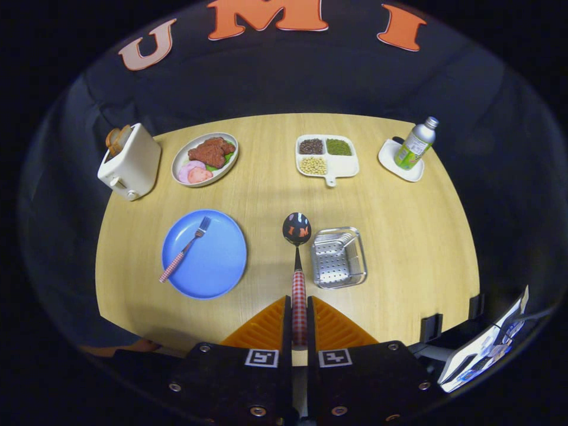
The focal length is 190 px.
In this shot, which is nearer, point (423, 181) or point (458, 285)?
point (458, 285)

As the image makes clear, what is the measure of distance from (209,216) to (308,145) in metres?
0.318

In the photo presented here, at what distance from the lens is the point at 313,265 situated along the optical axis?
1.057ft

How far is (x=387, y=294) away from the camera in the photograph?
304 millimetres

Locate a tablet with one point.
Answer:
(484, 349)

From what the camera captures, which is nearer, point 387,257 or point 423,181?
point 387,257

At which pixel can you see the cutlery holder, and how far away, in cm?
(338, 257), 34.0 cm

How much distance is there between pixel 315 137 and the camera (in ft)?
1.624

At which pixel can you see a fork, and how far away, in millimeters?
(181, 255), 358 millimeters

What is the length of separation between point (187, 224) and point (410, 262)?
0.493 m

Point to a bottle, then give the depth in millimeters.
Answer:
[416, 144], 335 millimeters

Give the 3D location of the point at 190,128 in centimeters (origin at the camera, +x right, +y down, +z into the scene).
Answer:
(-35.2, -36.2, 59.7)

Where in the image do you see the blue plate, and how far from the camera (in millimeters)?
(212, 260), 368 millimeters

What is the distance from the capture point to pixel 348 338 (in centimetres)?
7.7

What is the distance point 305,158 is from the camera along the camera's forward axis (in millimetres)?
455

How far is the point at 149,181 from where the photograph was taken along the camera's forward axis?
1.449 ft

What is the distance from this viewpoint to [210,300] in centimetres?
33.6

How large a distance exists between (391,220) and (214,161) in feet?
1.497

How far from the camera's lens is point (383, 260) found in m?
0.337

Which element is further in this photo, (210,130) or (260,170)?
(210,130)

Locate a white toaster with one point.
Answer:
(130, 161)

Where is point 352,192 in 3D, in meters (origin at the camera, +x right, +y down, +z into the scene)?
(0.152, -0.054, 0.413)

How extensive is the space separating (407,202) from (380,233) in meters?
0.122
